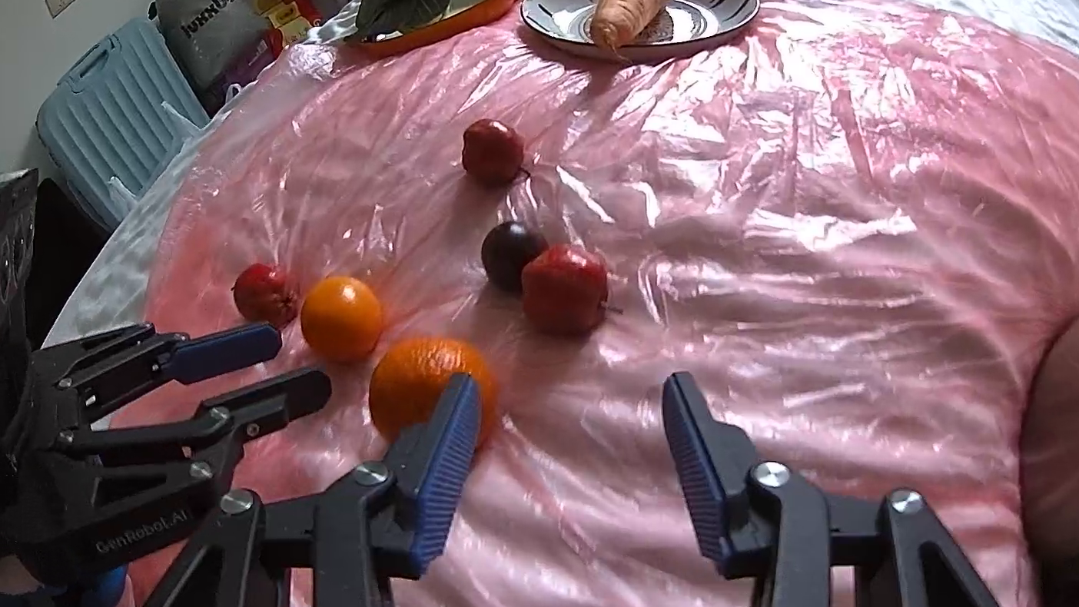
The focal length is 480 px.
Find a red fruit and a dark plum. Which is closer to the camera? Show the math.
Red fruit: at (563, 285), depth ≈ 17.1 cm
Dark plum: at (511, 245), depth ≈ 19.2 cm
Depths: 17.1 < 19.2
Closer: red fruit
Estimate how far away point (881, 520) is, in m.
0.062
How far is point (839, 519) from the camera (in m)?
0.066
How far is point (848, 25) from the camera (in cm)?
27.7
